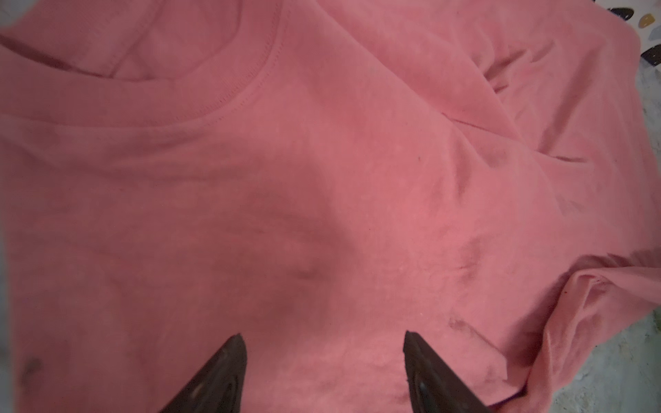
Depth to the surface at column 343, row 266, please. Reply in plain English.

The surface at column 343, row 266 has a depth from the camera of 138 millimetres.

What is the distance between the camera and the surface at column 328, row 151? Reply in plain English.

Looking through the camera, the surface at column 328, row 151 is about 144 millimetres away.

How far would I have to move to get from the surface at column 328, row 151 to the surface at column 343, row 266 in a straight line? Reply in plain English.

Going straight from the surface at column 328, row 151 to the surface at column 343, row 266 covers 66 millimetres.

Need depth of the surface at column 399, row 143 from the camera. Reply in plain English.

The distance from the camera to the surface at column 399, row 143 is 164 millimetres.

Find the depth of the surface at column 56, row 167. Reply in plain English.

The depth at the surface at column 56, row 167 is 98 millimetres.

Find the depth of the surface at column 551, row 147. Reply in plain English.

The distance between the camera and the surface at column 551, row 147 comes out to 236 millimetres.

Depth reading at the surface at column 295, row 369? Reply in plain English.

Seen from the camera, the surface at column 295, row 369 lies at a depth of 121 millimetres.

